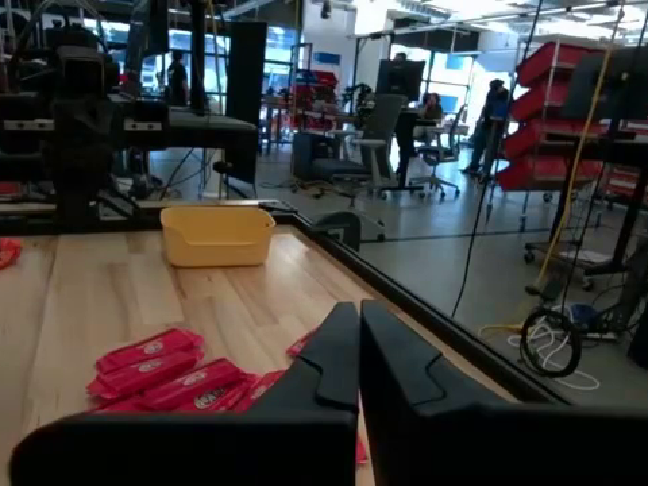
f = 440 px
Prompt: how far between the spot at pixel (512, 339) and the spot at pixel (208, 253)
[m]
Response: Roughly 2.053 meters

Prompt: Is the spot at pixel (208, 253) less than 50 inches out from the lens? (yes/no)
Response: Yes

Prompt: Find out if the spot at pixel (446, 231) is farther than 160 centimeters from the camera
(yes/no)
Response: Yes

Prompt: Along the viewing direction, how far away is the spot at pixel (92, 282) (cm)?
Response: Roughly 50.6 centimeters

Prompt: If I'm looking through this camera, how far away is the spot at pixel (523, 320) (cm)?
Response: Roughly 246.3 centimeters

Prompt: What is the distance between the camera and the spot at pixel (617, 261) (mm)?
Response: Roughly 3048 millimeters

